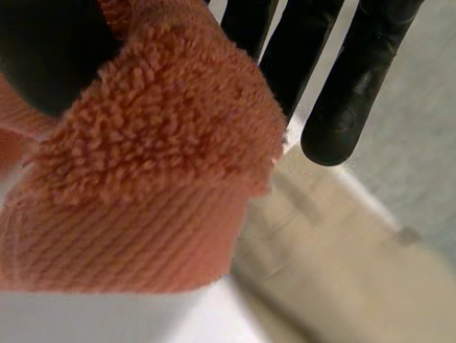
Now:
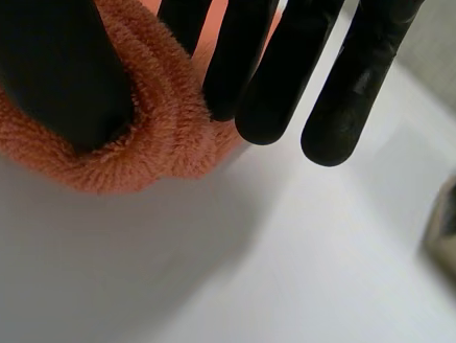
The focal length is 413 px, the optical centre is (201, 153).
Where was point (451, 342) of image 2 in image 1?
[195, 290]
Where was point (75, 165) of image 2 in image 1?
moved
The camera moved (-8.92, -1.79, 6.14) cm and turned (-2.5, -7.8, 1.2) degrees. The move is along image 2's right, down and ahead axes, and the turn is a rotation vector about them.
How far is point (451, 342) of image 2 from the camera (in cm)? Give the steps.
In image 1: (195, 290)
Lens distortion: small
Without the rotation = (195, 290) rotated by (2.5, 7.8, -1.2) degrees = (254, 271)
Disparity in x = 254 - 451 = -197 px
Pixels from centre = 254 - 201 = 53 px
Depth = (focal length × move right - pixels from centre × move ahead) / disparity = (413 × (-8.92) - 53 × 6.14) / (-197) = (-3683.96 - 325.42) / (-197) = -4009.38 / (-197) = 20.4 cm
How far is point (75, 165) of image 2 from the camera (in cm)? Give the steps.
In image 1: it moved, so can't triangulate
Depth by eye ≈ 11.1 cm
